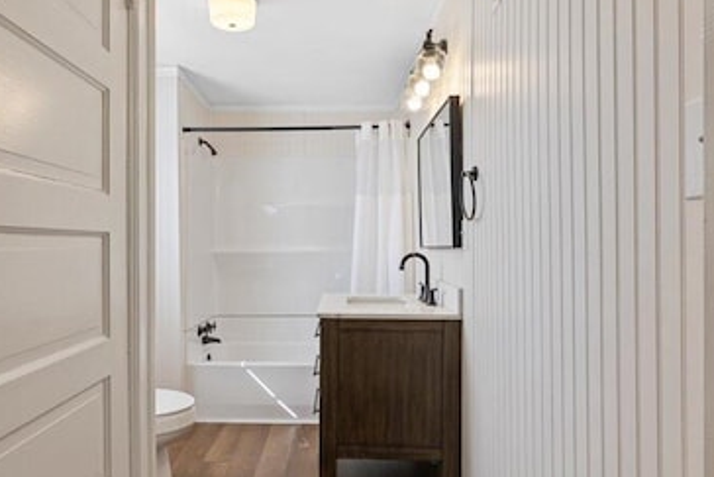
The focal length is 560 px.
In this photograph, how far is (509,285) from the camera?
167cm

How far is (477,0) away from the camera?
201cm

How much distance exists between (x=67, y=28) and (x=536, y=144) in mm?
1140

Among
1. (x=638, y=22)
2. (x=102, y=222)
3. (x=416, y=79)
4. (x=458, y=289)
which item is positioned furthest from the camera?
(x=416, y=79)

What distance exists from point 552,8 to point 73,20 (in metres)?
1.10

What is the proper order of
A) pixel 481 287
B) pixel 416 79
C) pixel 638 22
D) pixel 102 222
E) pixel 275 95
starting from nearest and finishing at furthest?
pixel 638 22
pixel 102 222
pixel 481 287
pixel 416 79
pixel 275 95

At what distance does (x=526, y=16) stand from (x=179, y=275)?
288 cm

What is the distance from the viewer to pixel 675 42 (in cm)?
85

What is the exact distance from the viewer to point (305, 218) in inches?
183

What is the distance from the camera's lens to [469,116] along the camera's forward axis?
2.17 m

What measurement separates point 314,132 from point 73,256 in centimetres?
346

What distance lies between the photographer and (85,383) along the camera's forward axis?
50.7 inches

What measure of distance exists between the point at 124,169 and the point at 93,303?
16.1 inches

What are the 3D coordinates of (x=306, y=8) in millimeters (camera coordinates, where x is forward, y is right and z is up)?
(2697, -249, 1110)

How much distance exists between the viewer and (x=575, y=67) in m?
1.19

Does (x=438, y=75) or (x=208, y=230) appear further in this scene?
(x=208, y=230)

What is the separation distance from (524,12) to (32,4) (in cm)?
118

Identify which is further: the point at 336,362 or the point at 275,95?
the point at 275,95

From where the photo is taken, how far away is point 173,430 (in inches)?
90.7

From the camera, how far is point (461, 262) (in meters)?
2.36

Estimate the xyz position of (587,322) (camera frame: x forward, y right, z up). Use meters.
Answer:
(1.15, 0.46, -0.17)

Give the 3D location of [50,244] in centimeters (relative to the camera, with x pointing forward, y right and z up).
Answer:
(114, -65, -1)

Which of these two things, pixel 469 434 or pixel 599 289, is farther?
pixel 469 434
